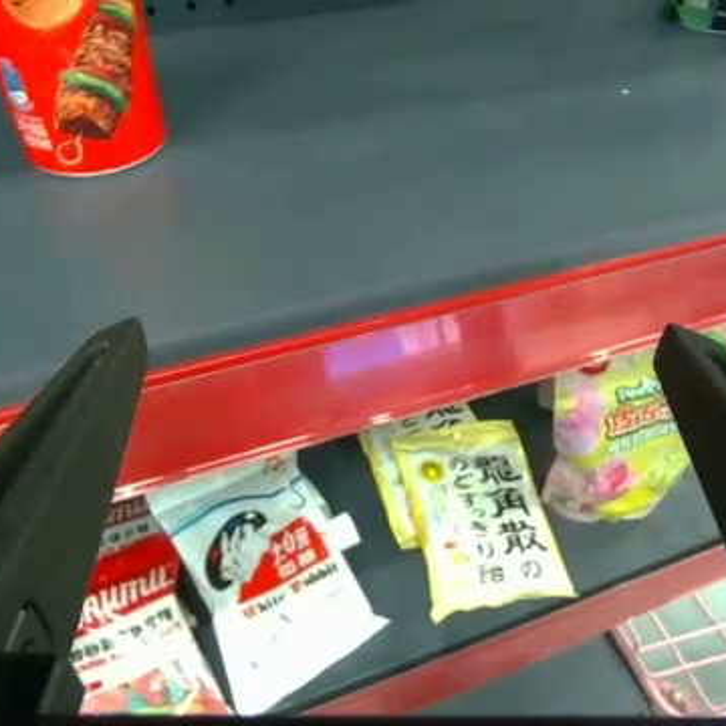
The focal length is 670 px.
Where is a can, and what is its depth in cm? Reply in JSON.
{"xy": [67, 51], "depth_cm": 25.9}
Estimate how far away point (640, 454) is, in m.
0.589
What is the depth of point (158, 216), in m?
0.272
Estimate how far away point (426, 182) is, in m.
0.288
